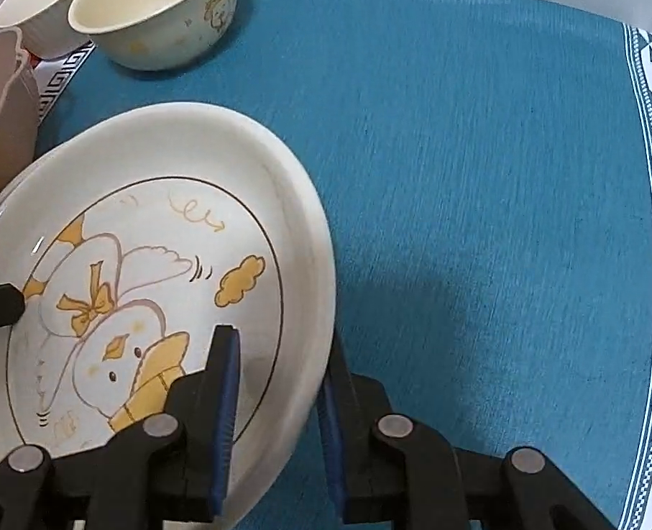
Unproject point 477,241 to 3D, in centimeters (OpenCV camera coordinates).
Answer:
(6.6, -0.9, 18.3)

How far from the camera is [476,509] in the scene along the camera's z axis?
0.072 m

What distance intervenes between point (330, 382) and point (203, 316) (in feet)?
0.193

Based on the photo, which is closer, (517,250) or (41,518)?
(41,518)

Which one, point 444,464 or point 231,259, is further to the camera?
point 231,259

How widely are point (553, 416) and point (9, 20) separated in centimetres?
45.1

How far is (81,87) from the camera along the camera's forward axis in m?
0.262

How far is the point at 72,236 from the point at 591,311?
220 mm

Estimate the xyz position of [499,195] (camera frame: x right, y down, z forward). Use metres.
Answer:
(0.080, -0.030, 0.190)

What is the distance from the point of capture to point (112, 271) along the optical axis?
15.1cm

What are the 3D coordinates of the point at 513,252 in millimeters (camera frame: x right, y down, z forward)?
(81, -4, 179)

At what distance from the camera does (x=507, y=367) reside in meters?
0.162

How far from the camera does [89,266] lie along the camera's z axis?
6.06 inches

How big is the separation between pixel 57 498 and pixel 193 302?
3.39 inches

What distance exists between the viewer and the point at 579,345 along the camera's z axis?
15.9 centimetres

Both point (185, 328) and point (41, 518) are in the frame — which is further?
point (185, 328)

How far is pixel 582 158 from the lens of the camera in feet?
0.624

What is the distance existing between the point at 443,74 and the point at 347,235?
11.0 cm

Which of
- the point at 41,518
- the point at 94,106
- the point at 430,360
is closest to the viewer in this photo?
the point at 41,518

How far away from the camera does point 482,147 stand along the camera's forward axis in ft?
0.656

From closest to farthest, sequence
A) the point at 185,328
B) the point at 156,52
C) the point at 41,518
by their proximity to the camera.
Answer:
the point at 41,518 → the point at 185,328 → the point at 156,52

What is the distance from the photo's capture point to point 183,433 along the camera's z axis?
0.249ft

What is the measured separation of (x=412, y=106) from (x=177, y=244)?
139 mm
